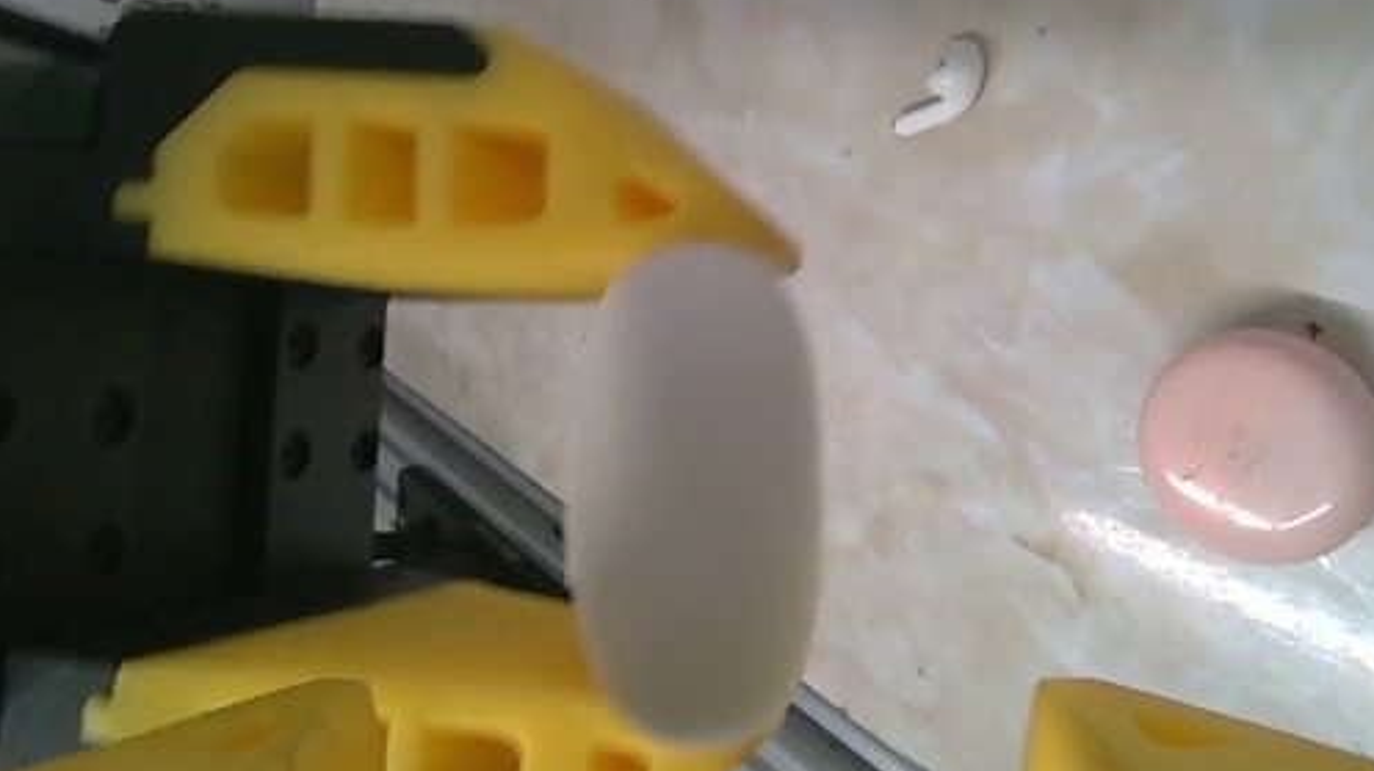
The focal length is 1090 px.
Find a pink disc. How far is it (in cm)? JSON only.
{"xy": [1264, 435], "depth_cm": 21.8}
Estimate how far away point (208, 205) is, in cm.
10.9
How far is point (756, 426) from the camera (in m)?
0.089
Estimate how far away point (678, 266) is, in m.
0.094
